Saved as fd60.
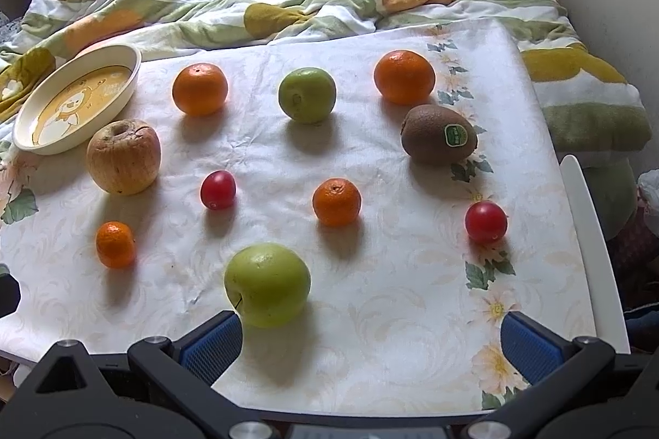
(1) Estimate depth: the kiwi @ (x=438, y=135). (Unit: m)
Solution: 0.307
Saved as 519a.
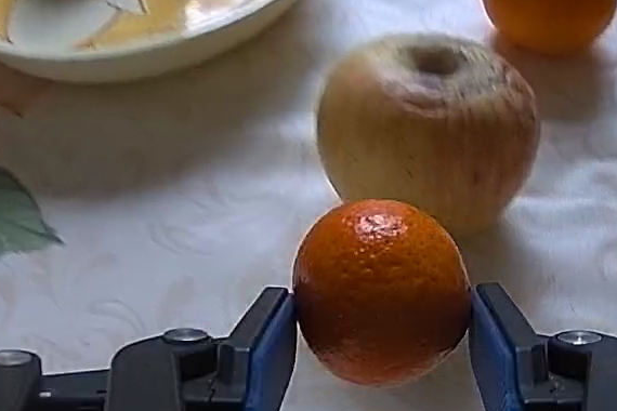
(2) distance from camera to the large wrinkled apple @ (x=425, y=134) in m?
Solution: 0.230
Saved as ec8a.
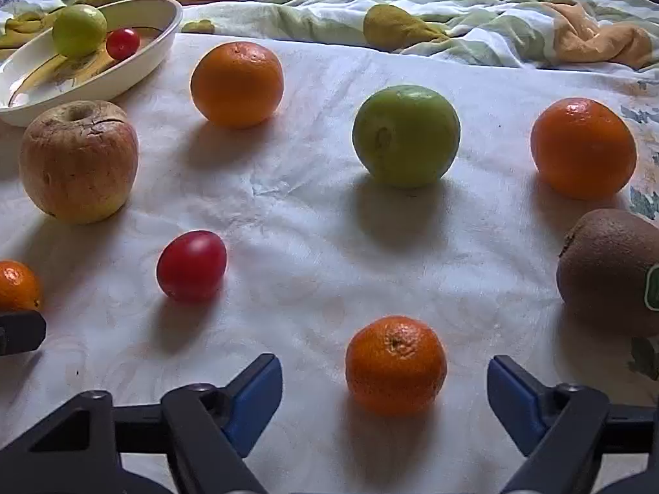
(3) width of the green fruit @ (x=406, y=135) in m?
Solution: 0.053
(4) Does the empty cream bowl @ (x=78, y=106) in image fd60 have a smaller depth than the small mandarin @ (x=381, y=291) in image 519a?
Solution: no
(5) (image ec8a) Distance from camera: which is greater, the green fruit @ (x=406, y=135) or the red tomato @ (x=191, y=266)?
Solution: green fruit
